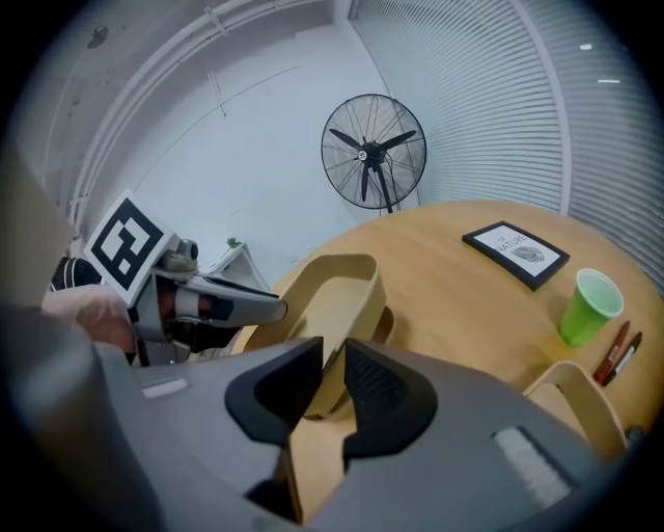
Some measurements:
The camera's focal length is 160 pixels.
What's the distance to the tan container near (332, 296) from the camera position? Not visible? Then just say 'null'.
7.7 inches

